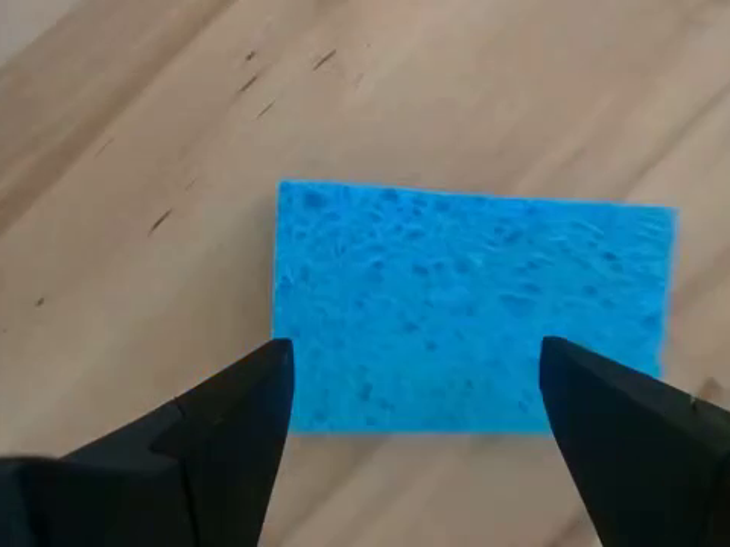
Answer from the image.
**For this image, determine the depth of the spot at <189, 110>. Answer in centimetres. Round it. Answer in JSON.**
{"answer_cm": 13}

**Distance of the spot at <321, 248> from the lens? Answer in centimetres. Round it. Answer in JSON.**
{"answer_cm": 12}

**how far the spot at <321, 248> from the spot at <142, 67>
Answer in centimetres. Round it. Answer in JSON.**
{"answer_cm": 7}

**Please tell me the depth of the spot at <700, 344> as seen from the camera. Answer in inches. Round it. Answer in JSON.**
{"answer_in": 6}

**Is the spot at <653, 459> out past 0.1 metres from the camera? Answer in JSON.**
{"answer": false}

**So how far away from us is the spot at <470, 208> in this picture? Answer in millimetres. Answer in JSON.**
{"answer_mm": 118}

